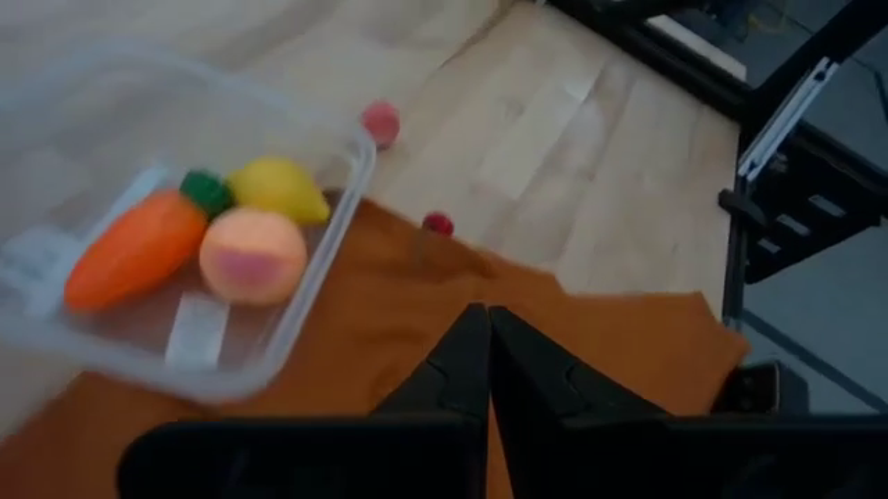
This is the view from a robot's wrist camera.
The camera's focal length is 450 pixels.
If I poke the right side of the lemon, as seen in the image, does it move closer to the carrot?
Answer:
Yes
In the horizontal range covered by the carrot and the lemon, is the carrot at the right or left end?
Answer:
Left
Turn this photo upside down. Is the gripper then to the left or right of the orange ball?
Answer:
Left
